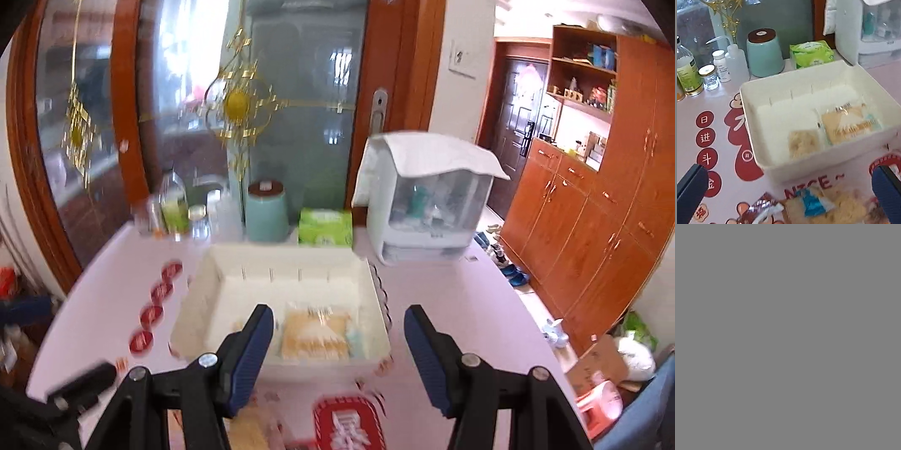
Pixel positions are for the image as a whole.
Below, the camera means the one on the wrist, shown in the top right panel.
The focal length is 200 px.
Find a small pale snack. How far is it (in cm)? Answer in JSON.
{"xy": [803, 143], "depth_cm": 40.3}
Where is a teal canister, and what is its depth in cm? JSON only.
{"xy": [765, 52], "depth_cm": 56.3}
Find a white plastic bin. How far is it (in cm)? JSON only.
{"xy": [756, 98], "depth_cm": 50.3}
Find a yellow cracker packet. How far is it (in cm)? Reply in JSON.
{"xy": [849, 124], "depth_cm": 41.9}
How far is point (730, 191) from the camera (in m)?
0.364
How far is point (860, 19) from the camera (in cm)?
48.3
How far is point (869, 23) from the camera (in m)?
0.514
